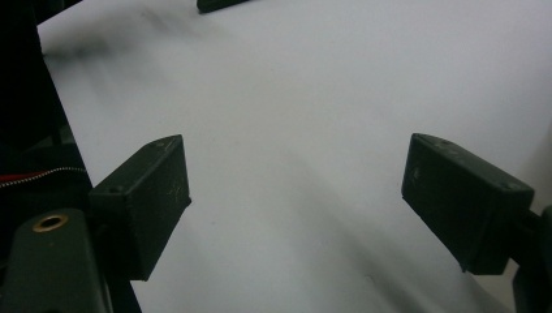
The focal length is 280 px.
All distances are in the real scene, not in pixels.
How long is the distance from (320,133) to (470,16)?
166mm

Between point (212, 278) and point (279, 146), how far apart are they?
0.092 m

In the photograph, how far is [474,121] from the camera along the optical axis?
172 millimetres

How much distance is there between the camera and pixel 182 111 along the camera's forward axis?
24.0cm

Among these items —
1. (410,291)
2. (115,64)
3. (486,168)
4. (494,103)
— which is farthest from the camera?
(115,64)

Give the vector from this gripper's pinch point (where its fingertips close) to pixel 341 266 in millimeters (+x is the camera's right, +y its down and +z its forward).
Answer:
(24, 49, 29)

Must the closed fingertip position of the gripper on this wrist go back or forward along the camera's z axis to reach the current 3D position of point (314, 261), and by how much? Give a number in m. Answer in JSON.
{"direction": "forward", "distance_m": 0.033}

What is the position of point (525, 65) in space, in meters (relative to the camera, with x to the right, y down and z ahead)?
(0.167, -0.060, 0.187)

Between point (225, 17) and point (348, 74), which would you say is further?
point (225, 17)

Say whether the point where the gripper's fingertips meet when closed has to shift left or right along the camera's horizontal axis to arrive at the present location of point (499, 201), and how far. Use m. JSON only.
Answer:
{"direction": "right", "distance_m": 0.044}

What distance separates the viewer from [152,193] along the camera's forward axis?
0.254ft

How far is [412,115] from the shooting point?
0.185 meters

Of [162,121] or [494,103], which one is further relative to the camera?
[162,121]

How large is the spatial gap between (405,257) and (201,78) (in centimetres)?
21.8

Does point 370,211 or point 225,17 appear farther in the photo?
point 225,17

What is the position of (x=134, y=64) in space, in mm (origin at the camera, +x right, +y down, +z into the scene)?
(-151, -98, 302)

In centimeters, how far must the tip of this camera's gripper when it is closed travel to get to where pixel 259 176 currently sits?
7.5

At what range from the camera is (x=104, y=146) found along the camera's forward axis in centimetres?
23.7

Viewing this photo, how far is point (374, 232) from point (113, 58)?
331mm

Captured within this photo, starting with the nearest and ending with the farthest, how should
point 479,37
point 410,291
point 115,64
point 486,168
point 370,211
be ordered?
1. point 486,168
2. point 410,291
3. point 370,211
4. point 479,37
5. point 115,64

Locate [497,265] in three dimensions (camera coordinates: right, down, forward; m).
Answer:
(0.057, 0.028, 0.072)

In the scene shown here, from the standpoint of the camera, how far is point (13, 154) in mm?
252

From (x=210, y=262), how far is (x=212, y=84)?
0.157 metres

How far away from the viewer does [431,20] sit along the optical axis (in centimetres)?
23.7

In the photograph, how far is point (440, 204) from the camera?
0.278 ft

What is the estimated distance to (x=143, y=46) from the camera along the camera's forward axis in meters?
0.322
